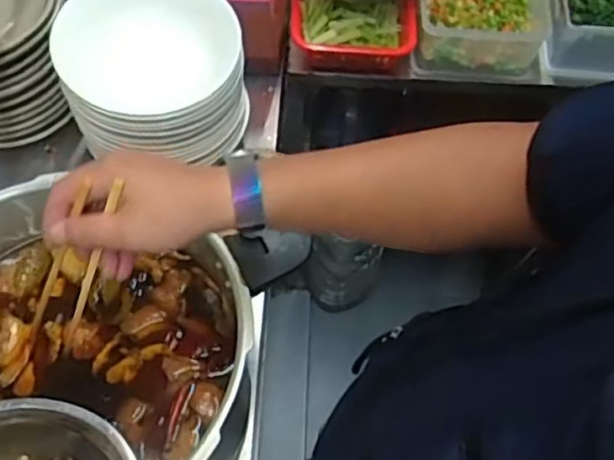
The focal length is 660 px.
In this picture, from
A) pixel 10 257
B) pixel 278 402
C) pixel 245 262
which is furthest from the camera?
pixel 278 402

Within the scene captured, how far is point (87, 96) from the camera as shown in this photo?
0.828 meters

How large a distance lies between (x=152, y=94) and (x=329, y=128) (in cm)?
36.5

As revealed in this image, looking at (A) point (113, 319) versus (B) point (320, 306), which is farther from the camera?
(B) point (320, 306)

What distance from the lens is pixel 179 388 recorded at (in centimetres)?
61.7

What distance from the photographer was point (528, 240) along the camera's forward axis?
0.478 m

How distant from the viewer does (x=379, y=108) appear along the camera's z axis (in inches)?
40.91

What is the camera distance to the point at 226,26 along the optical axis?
780 millimetres

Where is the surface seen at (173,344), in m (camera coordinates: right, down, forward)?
(-0.127, 0.109, 0.635)

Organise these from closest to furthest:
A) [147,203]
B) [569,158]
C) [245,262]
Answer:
[569,158] < [147,203] < [245,262]

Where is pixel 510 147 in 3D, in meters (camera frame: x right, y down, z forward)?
(0.142, -0.058, 0.457)

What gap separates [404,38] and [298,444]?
0.969 meters

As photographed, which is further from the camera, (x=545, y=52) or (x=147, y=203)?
(x=545, y=52)

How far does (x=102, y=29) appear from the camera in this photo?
78.0 cm

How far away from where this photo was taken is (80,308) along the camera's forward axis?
651mm

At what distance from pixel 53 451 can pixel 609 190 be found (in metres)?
0.416

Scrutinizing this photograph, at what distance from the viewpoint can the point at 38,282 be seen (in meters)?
0.666

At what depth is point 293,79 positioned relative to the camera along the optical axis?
924mm

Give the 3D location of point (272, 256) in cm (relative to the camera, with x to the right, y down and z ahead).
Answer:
(-3.2, 2.4, 60.1)

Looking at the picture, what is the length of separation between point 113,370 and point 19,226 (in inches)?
7.07

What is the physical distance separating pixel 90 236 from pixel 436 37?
564 millimetres

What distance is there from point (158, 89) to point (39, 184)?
0.842 feet

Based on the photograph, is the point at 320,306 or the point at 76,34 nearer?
the point at 76,34
